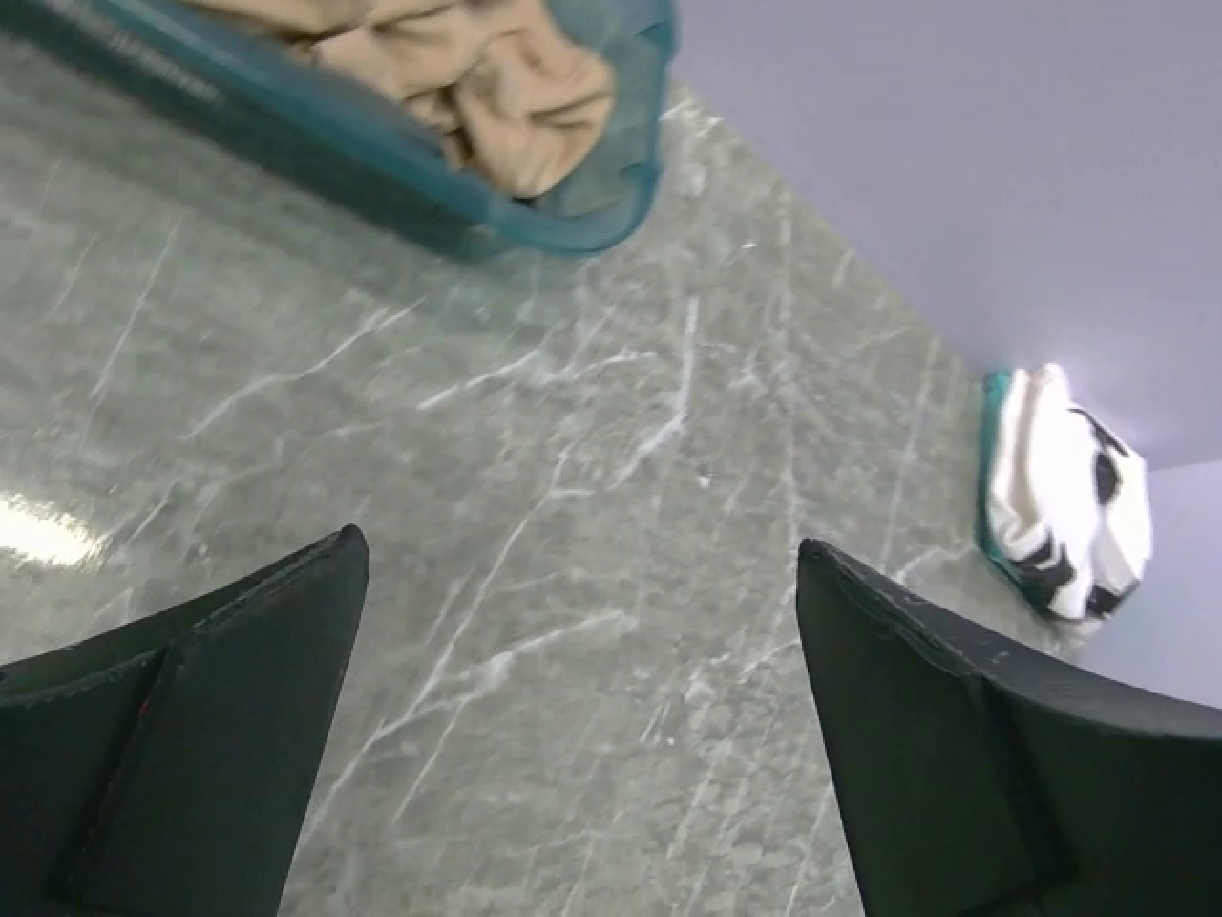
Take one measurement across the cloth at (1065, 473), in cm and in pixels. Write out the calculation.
Actual size ≈ 24.3 cm
Endpoints: (1065, 379), (1065, 619)
Size in pixels = 619 - 379 = 240 px
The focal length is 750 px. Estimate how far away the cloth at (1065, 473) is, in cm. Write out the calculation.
Distance from the camera = focal length · actual size / size in pixels = 750 · 24.3 / 240 = 75.9 cm
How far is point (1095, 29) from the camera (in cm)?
46.3
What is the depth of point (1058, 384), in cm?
75.0
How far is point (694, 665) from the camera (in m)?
0.441
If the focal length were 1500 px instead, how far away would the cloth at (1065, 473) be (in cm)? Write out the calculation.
Distance from the camera = focal length · actual size / size in pixels = 1500 · 24.3 / 240 = 151.9 cm
